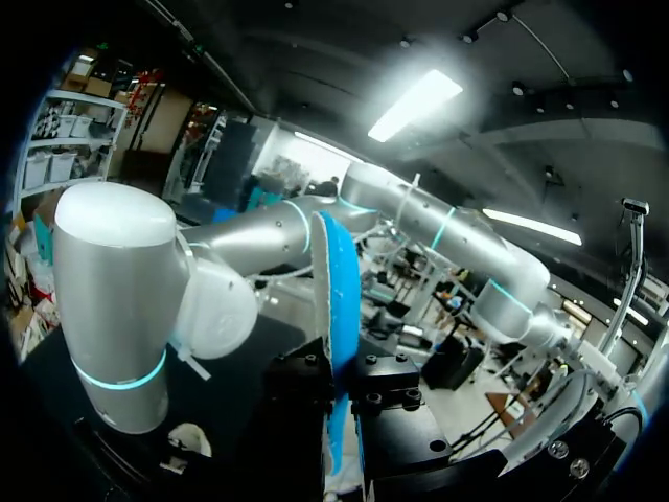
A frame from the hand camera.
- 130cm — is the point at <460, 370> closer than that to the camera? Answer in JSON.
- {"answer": false}
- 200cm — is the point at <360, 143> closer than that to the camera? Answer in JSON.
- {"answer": false}
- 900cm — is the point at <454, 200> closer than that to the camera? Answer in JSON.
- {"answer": true}
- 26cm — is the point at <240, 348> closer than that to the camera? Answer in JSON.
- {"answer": false}
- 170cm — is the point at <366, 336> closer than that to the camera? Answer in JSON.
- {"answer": false}
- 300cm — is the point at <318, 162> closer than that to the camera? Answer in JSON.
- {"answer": false}
